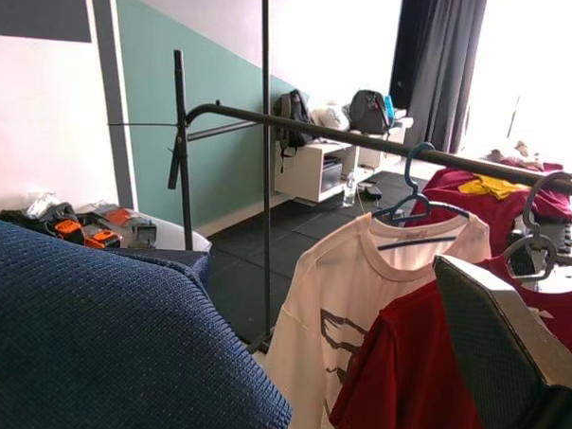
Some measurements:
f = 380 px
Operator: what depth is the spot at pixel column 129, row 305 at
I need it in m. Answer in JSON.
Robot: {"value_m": 0.081}
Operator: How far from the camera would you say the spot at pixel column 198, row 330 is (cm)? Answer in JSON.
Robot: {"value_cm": 8.2}
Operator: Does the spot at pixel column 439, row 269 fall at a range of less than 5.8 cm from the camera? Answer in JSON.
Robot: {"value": false}
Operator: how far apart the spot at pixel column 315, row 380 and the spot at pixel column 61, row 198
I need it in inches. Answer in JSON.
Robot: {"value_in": 52.7}
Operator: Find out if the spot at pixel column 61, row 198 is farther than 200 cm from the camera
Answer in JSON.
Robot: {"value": false}
